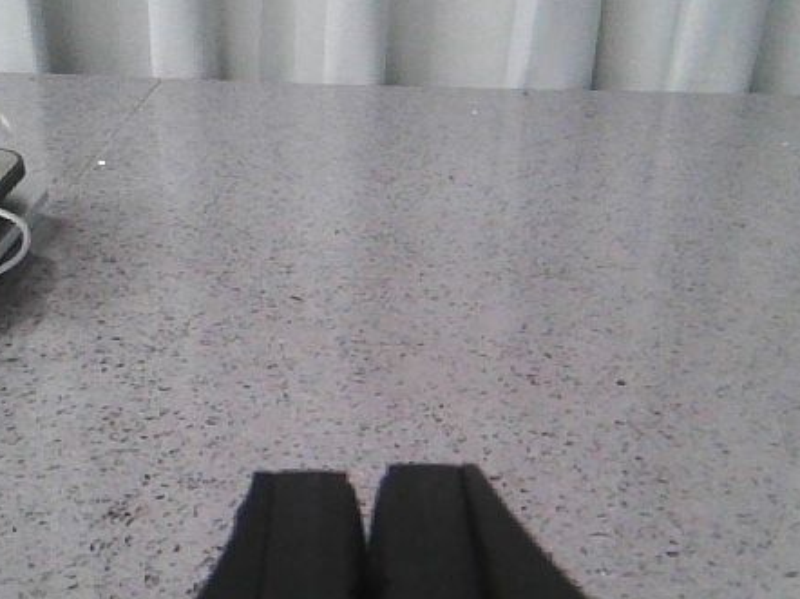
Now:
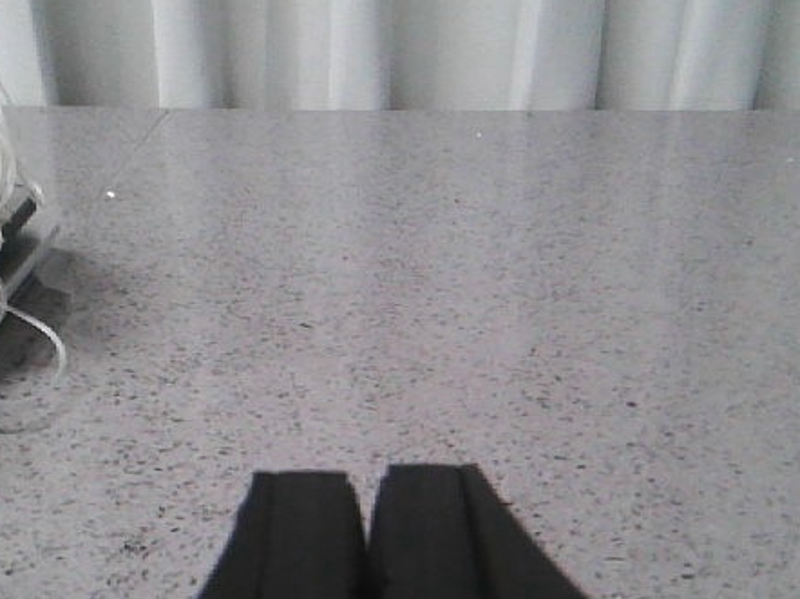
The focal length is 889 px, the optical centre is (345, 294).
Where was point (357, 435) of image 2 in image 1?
[345, 407]
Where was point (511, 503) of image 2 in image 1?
[498, 479]
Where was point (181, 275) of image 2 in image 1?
[171, 245]
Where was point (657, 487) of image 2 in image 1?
[645, 465]
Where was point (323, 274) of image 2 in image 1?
[314, 247]
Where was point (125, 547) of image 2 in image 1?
[109, 513]
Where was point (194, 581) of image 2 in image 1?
[179, 549]
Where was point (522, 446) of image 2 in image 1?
[510, 421]
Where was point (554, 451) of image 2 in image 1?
[543, 427]
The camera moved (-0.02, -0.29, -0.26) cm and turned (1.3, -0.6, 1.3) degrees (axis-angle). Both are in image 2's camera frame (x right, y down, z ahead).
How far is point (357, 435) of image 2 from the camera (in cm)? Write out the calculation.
Same point in image 1: (345, 407)
Lens distortion: small
Without the rotation = (345, 407) rotated by (-1.3, 0.6, -1.3) degrees = (357, 427)
Disparity in y = 427 - 435 = -8 px, too small to triangulate
Depth: about 29.3 cm
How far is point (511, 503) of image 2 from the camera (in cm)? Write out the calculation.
Same point in image 1: (498, 479)
Lens distortion: small
Without the rotation = (498, 479) rotated by (-1.3, 0.6, -1.3) degrees = (513, 497)
Disparity in y = 497 - 503 = -6 px, too small to triangulate
Depth: about 26.1 cm
